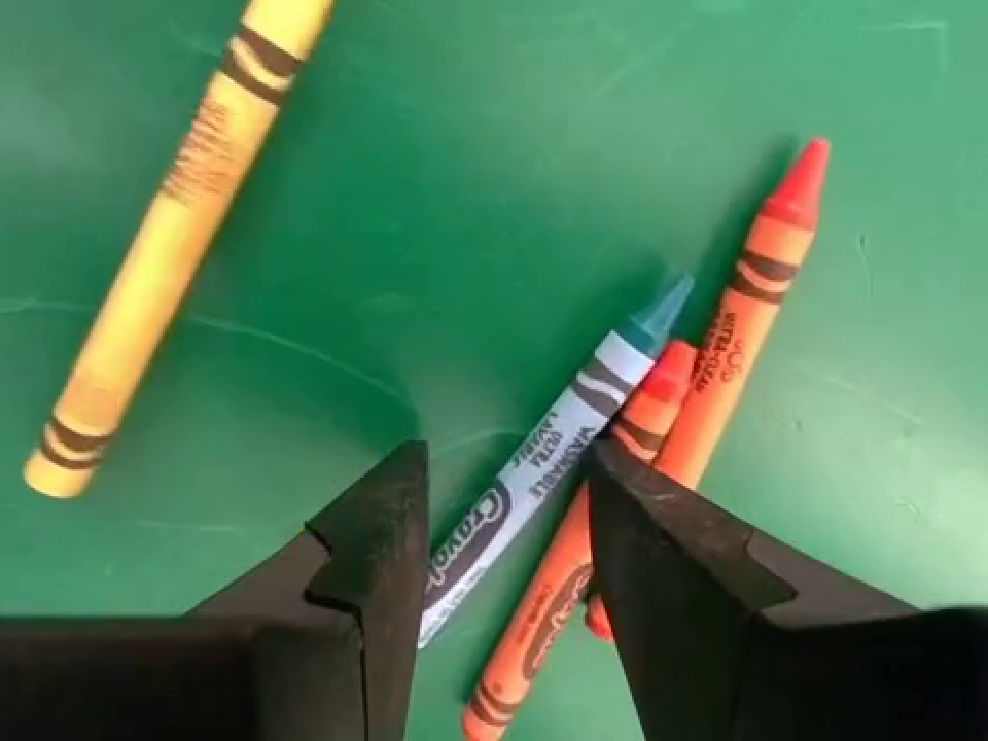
**Relative to the lone yellow crayon near (175, 243), is a rightward gripper move in the camera view a move away from or toward it?**
Away from.

**If the lone yellow crayon near (175, 243) tows the blue-grey crayon near (548, 472) behind it, which way is the pair heading in the image, right or left?**
Left.

**If fog creeps into the image from the top edge, which of the blue-grey crayon near (548, 472) or the lone yellow crayon near (175, 243) is swallowed first?**
The lone yellow crayon.

